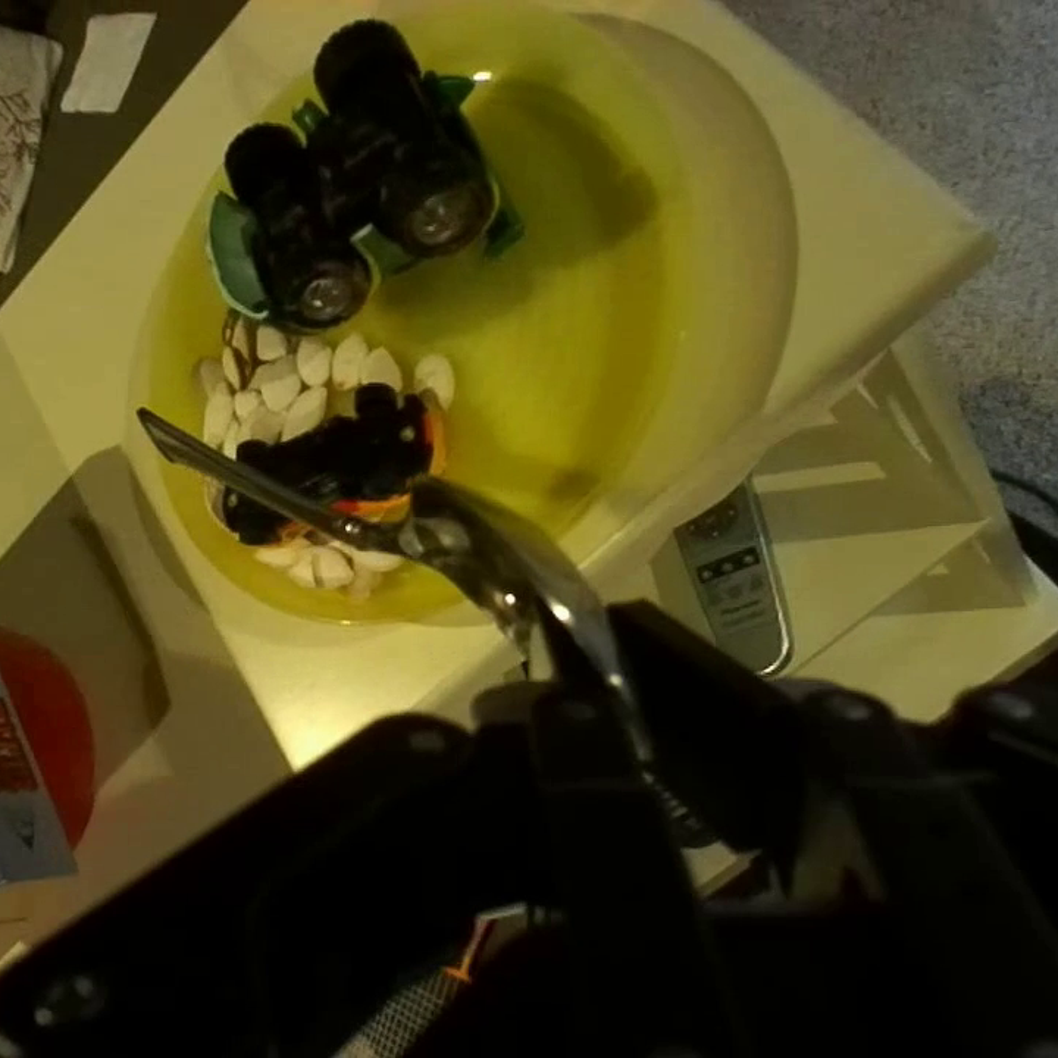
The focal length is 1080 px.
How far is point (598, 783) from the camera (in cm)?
10.6
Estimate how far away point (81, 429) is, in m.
0.408
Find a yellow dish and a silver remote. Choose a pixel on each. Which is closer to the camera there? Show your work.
Yellow dish: pixel (576, 343), depth ≈ 29.4 cm
Silver remote: pixel (720, 538), depth ≈ 60.4 cm
Compare the depths: 29.4 < 60.4
Closer to the camera: yellow dish
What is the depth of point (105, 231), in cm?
41.8
